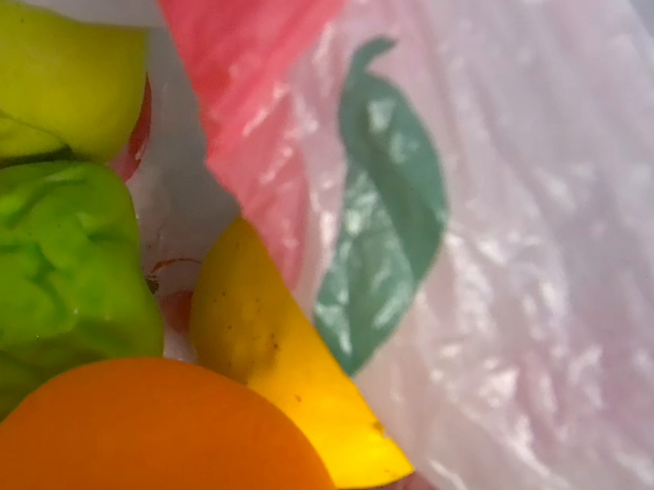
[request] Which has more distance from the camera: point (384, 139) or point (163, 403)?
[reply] point (163, 403)
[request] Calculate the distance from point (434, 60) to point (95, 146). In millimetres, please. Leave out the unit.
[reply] 88
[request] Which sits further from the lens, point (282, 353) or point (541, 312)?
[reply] point (282, 353)
